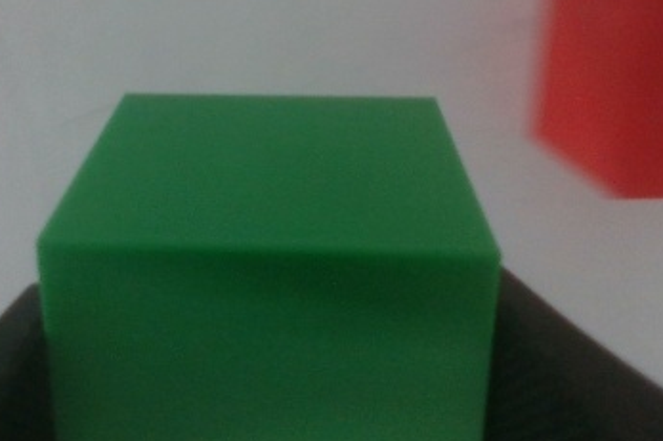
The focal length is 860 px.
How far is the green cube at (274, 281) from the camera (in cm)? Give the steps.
Real size ≈ 5.2 cm
Edge pixels: (41, 281), (497, 281)
Apparent size = 497 − 41 = 456 px
Depth = focal length × real size / apparent size = 860 × 5.2 / 456 = 9.8 cm
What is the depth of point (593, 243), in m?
0.221
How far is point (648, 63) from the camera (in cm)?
16.1
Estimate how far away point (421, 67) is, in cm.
21.2
